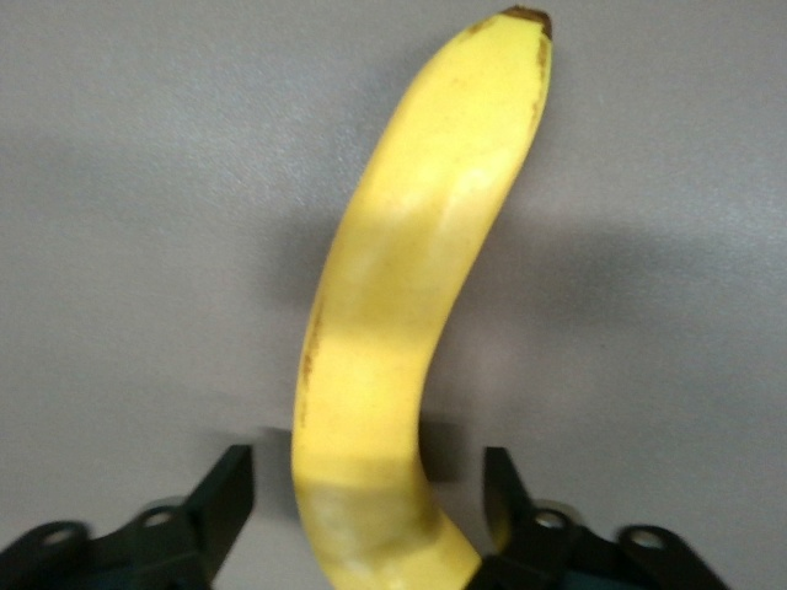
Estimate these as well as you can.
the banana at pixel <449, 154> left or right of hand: Right.
